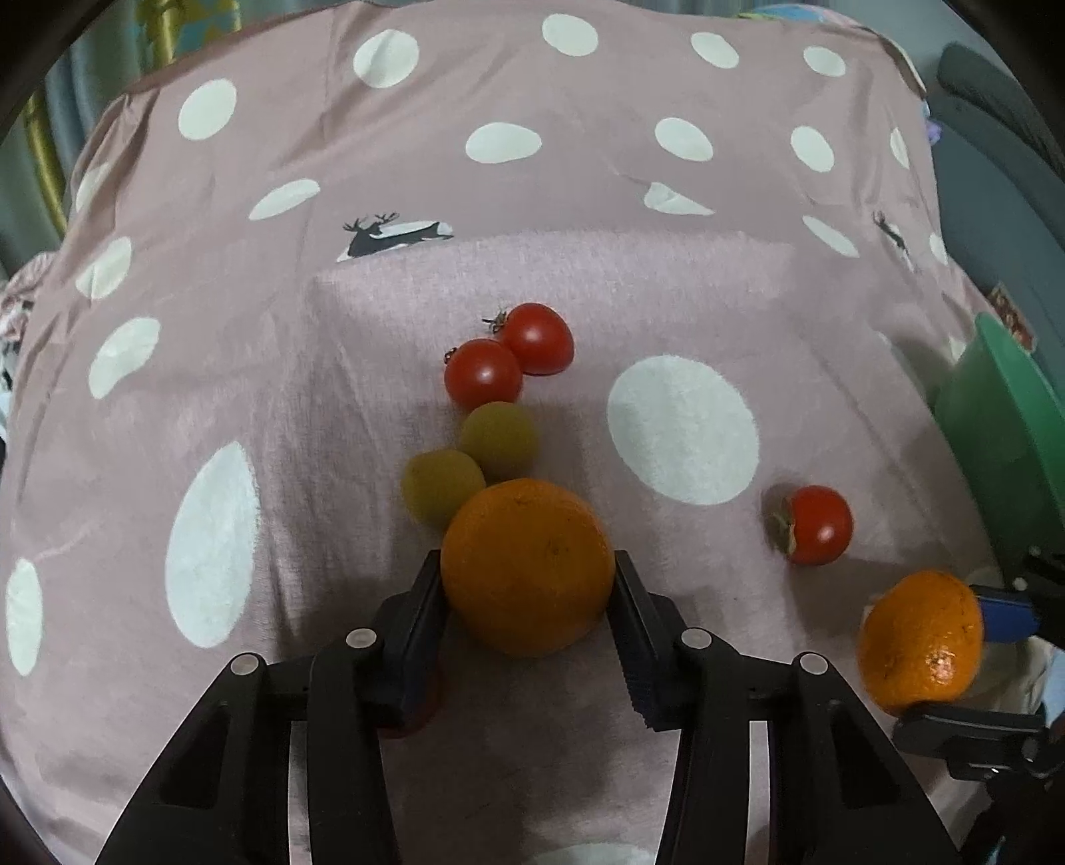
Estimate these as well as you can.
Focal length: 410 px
<question>For a narrow frame that holds only half the photo, right or left, which half should go in so the part of the spotted cloth at (305, 208) is excluded?
A. right
B. left</question>
<answer>A.</answer>
<question>If a photographer sorted just the dark red tomato at (482, 370) and the larger orange at (526, 557) into near and far layers, would the dark red tomato at (482, 370) go in the foreground or the background?
A. the background
B. the foreground</question>
<answer>A.</answer>
<question>If someone said the larger orange at (526, 557) is farther from the camera than the dark red tomato at (482, 370), would they be right or wrong?
A. wrong
B. right</question>
<answer>A.</answer>
